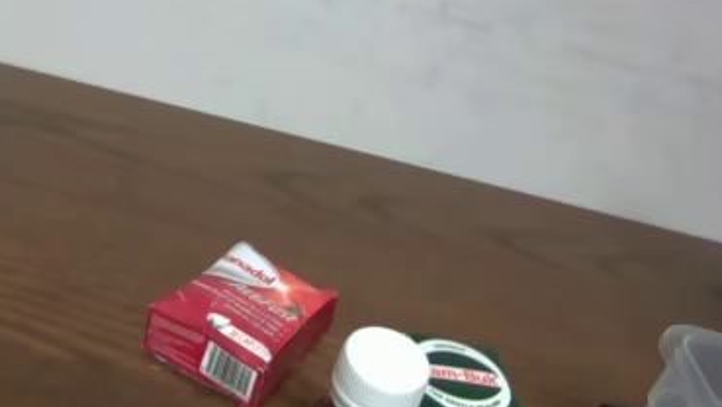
Query: How far does the camera sit from point 0,398 in mm? No need to be exact. Format: JSON
Result: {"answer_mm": 274}
Query: From where this photo was taken, how far away is the red box in mm? No need to be exact. Format: JSON
Result: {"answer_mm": 312}
Query: How far away from the viewer does the green packet sit in mm? No need to be exact. Format: JSON
Result: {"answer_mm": 332}
